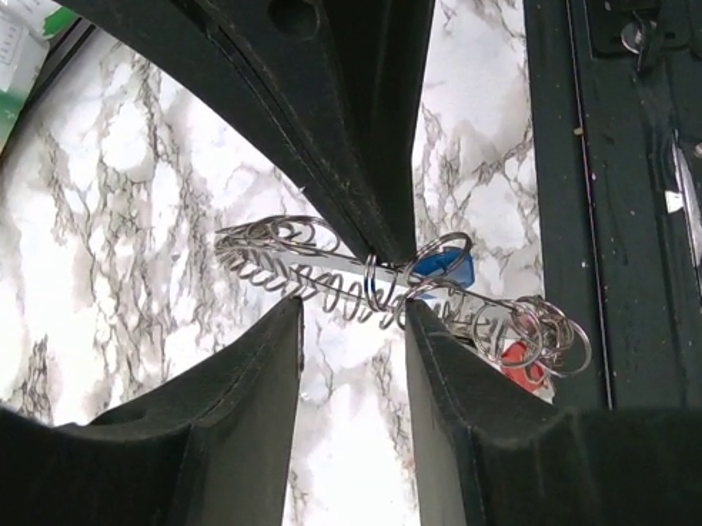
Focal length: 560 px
In the real scene, the blue key at (441, 267) and the point at (280, 178) are separated by 290 millimeters, point to point.
Judging by eye, the point at (288, 525) is 373 millimeters from the camera.
The blue key at (441, 267) is at a depth of 168 millimeters.
The point at (614, 205) sits 382 millimeters from the camera.
The photo places the point at (280, 178) at a depth of 437 millimeters.
Looking through the camera, the point at (106, 205) is about 463 millimeters away.
The point at (687, 64) lies at roughly 393 millimeters from the camera.
In camera coordinates, the point at (527, 19) has a depth of 435 millimeters.
